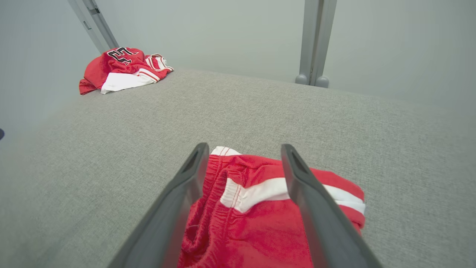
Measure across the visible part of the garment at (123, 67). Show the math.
Real size ≈ 21.9 cm
Opposite edges: (84, 76), (164, 59)
Size in the image = √((164 - 84)² + (76 - 59)²) = 82 px
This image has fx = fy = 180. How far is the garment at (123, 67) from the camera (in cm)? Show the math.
Distance = focal length × real size / size in the image = 180 × 21.9 / 82 = 48.1 cm
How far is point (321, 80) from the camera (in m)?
0.61
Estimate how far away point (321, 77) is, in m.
0.61
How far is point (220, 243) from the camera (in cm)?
13.8
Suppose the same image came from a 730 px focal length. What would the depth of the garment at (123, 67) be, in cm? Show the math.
Distance = focal length × real size / size in the image = 730 × 21.9 / 82 = 195.0 cm
